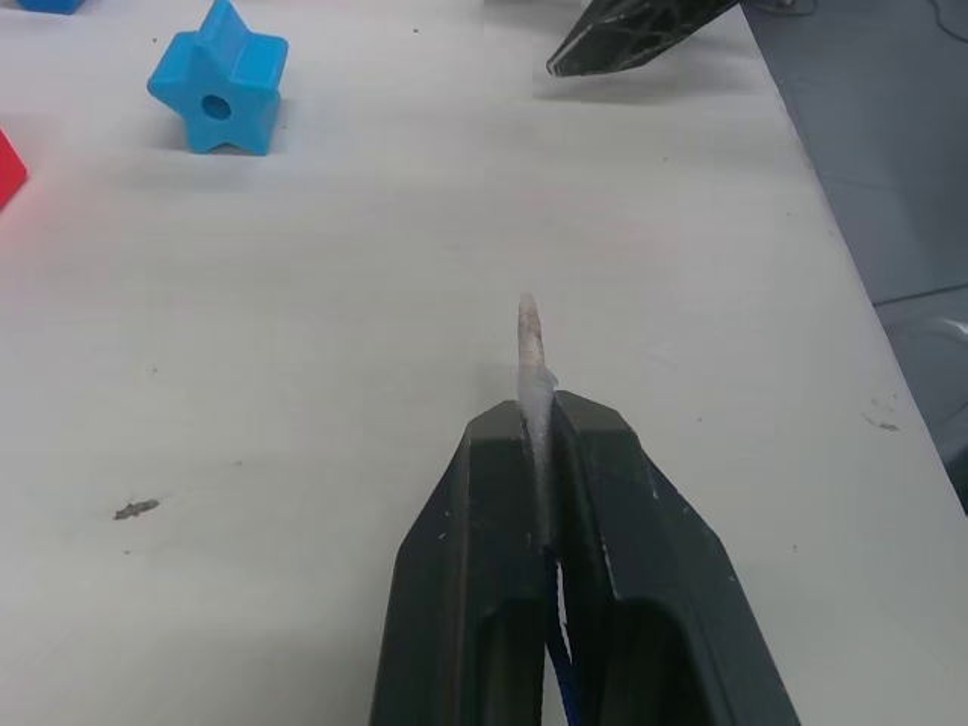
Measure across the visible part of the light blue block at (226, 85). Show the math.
True span ≈ 3.8 cm
Edge pixels: (187, 143), (261, 35)
Apparent span = √((261 - 187)² + (143 - 35)²) = 131 px
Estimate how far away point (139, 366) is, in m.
0.127
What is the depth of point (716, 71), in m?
0.227
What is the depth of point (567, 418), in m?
0.083
